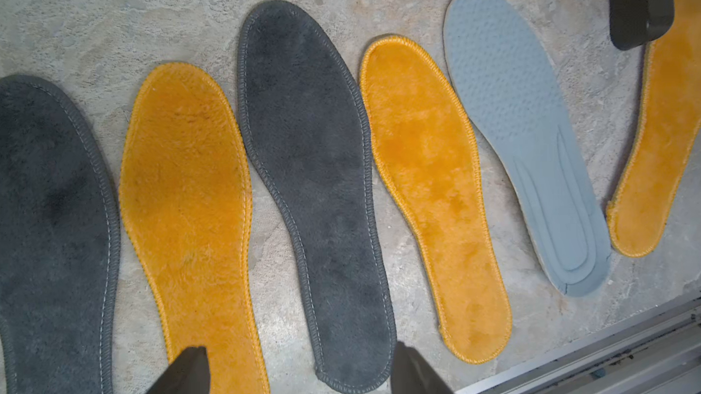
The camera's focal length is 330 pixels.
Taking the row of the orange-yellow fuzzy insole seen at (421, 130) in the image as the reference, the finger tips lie below it.
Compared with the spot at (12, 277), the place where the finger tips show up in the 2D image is lower.
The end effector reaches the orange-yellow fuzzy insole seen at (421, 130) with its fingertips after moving 3.5in right, 0.1in up and 6.6in forward.
